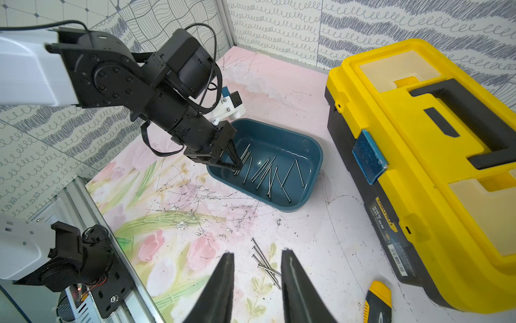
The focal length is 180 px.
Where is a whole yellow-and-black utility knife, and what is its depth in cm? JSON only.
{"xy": [379, 303], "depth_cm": 28.0}
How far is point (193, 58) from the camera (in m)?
0.246
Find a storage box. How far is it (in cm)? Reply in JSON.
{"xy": [439, 200], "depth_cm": 19.0}
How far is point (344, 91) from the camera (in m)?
0.319
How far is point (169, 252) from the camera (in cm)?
40.3
